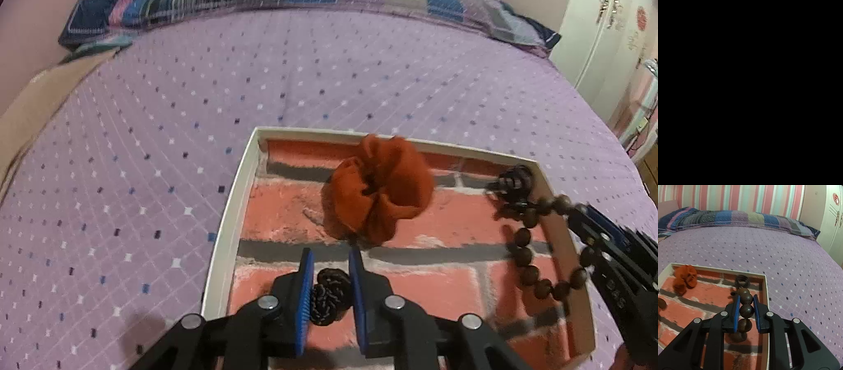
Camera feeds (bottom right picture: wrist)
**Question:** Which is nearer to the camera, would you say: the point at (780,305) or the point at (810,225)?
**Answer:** The point at (780,305) is the nearer one.

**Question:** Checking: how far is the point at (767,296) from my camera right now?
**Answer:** Estimated at 185 millimeters.

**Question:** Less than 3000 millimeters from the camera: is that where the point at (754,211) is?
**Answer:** Yes.

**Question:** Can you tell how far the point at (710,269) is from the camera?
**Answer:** Maybe 230 millimeters.

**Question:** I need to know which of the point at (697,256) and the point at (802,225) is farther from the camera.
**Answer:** the point at (802,225)

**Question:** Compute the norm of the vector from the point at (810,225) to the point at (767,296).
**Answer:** 1458 millimeters

